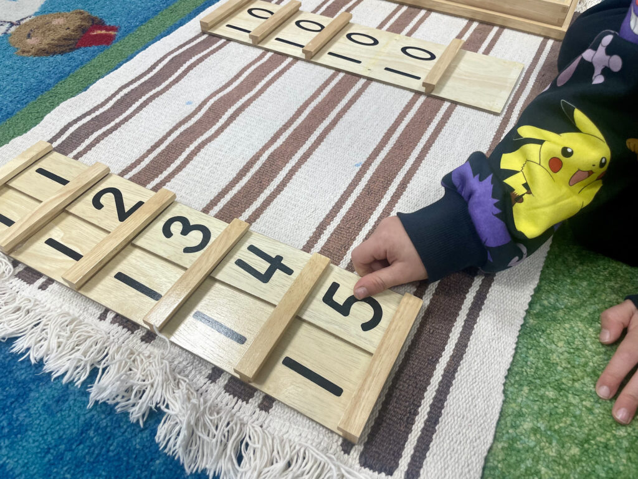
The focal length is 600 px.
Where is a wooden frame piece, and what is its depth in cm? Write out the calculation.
Pixel: (379, 369)
Edges: (346, 438), (415, 296)
Size in the image = sqrt((415 - 346)^2 + (438 - 296)^2) = 158 px
True size: about 18.0 cm
Distance = focal length * true size / size in the image = 600 * 18.0 / 158 = 68.4 cm
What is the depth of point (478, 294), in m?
0.787
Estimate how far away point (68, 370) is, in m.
0.712
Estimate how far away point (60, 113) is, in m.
1.002
